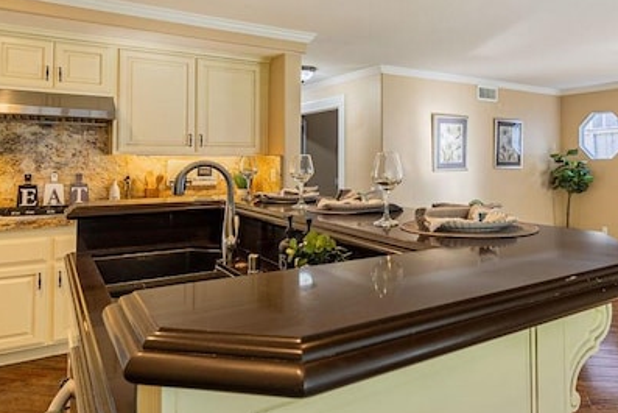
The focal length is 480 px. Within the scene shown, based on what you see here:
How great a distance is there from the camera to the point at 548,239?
1114 millimetres

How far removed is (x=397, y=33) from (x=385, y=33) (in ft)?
0.35

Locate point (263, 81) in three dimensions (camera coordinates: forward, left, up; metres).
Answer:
(4.43, 0.39, 1.13)

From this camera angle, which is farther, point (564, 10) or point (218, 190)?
point (218, 190)

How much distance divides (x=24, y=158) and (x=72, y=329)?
2951 millimetres

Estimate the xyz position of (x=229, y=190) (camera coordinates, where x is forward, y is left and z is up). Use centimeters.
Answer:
(194, 30, 6)

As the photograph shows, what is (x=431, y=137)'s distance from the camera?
18.9 feet

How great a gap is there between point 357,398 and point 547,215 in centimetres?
725

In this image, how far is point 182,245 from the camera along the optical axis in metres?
2.59

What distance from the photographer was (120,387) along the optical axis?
0.78 m

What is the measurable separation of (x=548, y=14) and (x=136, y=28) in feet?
10.0

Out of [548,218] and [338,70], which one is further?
[548,218]

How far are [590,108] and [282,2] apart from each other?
17.4 ft

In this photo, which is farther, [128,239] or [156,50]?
[156,50]

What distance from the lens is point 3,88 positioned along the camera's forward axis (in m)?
3.55

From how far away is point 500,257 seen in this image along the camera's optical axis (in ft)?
3.00

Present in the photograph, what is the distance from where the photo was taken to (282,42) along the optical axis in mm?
4162

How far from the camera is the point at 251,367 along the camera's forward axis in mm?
506

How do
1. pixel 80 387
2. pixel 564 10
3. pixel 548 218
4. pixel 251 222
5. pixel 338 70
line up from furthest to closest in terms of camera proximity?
pixel 548 218 → pixel 338 70 → pixel 564 10 → pixel 251 222 → pixel 80 387

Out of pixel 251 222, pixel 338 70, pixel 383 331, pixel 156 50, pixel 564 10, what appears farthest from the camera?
pixel 338 70

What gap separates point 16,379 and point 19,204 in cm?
126

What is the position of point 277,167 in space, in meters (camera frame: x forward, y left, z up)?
(4.48, 0.26, 0.36)

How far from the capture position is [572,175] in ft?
21.2
